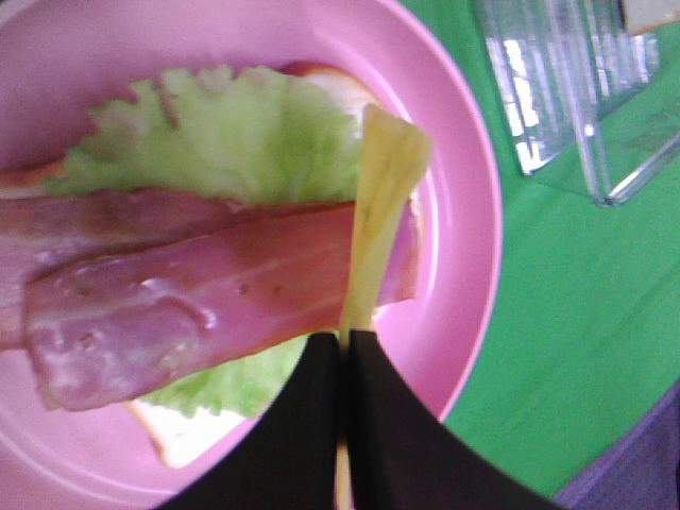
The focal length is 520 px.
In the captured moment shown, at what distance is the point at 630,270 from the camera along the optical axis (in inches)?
13.55

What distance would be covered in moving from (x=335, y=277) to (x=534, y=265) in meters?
0.163

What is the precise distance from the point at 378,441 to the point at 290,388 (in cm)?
2.2

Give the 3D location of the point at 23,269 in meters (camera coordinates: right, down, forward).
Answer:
(-0.078, 0.009, 0.131)

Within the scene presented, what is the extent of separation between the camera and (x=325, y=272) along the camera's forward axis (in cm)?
17.0

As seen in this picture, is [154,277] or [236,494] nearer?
[236,494]

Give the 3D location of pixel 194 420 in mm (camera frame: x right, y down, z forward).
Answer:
(-47, 62, 174)

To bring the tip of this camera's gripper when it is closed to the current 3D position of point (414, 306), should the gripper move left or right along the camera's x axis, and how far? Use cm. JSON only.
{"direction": "right", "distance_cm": 3.5}

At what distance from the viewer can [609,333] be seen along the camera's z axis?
0.345 meters

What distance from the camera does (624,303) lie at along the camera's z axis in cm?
34.7

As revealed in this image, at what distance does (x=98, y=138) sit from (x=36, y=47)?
0.027m

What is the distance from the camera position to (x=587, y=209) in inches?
12.08

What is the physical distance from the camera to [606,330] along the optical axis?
0.343 meters

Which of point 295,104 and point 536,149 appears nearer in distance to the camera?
point 295,104

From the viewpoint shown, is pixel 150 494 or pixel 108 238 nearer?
pixel 108 238

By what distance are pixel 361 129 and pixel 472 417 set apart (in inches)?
7.27

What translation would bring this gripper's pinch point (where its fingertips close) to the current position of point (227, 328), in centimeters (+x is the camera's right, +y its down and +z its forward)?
(-3.4, -0.2, 4.0)

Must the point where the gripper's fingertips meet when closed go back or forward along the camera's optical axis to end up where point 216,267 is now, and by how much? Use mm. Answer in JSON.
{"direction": "forward", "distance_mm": 35}

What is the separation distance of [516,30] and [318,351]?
206mm

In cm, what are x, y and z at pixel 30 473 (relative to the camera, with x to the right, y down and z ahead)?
(-9.2, 7.2, 15.7)

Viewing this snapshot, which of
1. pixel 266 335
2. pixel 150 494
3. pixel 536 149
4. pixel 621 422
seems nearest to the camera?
pixel 266 335

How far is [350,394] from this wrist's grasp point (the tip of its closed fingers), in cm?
2.0

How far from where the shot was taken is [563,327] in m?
0.317

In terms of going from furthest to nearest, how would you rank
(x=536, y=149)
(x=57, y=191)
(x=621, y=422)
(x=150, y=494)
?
(x=621, y=422) > (x=536, y=149) > (x=150, y=494) > (x=57, y=191)

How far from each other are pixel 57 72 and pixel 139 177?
37 millimetres

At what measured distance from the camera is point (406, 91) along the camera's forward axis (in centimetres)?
20.1

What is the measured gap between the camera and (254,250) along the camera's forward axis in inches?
6.28
